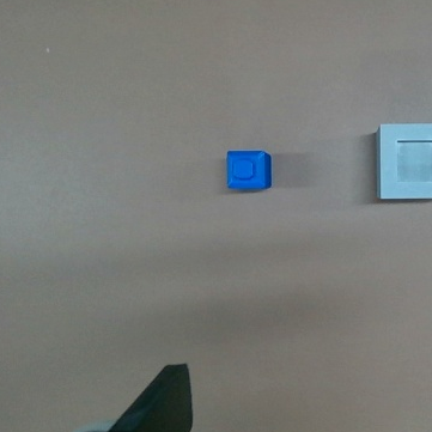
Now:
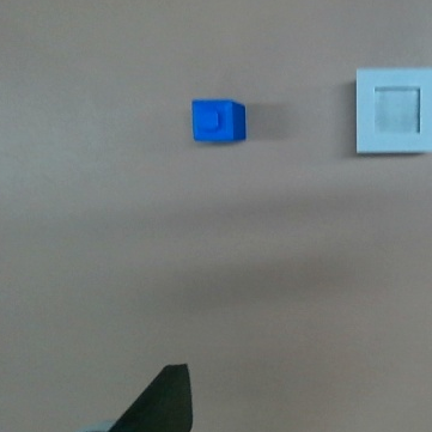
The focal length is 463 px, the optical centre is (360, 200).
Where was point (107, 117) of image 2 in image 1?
[139, 166]
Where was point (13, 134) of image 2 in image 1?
[48, 182]
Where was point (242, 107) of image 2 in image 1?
[269, 156]
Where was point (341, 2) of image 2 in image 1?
[361, 63]
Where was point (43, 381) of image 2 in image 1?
[62, 427]
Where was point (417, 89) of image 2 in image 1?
out of view
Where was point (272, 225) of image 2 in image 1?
[295, 267]
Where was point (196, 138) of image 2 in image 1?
[230, 185]
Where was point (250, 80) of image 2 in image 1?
[277, 132]
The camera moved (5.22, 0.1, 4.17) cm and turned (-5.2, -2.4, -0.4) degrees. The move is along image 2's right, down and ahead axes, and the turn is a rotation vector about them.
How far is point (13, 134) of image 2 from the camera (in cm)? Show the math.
In image 1: (48, 182)
Lens distortion: too large to triangulate
Estimated depth ≈ 58.9 cm
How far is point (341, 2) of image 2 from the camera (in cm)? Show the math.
In image 1: (361, 63)
Lens distortion: small
With the camera's turn undone = (361, 63) rotated by (5.2, 2.4, 0.4) degrees = (382, 16)
Disparity in x = 382 − 341 = 41 px
Pixels from centre = 382 − 360 = 22 px
Depth = (focal length × move right − pixels from centre × move ahead) ÷ disparity = (463 × 5.22 − 22 × 4.17) ÷ 41 = (2416.86 − 91.74) ÷ 41 = 2325.12 ÷ 41 = 56.7 cm
